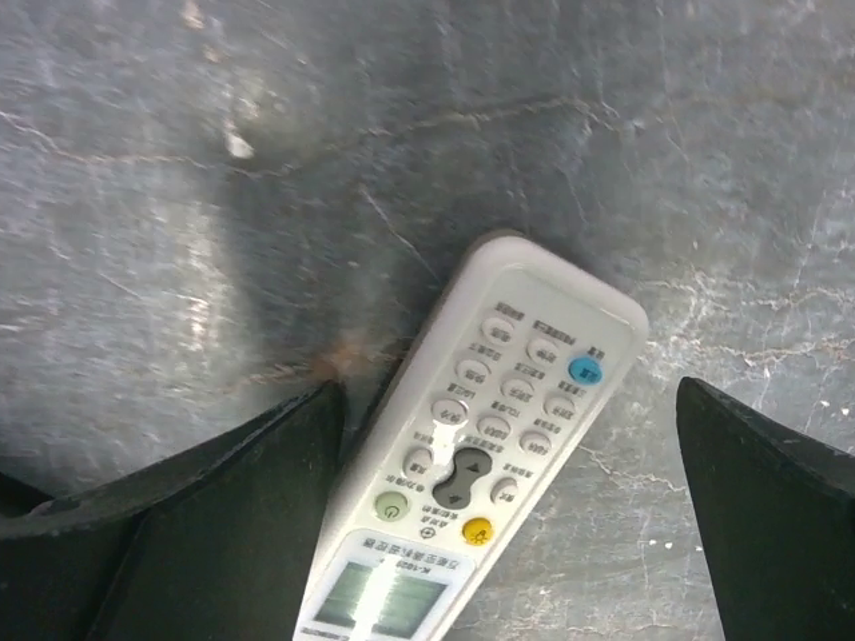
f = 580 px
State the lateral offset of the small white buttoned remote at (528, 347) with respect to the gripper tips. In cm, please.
right: 0.5

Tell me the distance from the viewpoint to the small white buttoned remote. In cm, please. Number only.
13.3

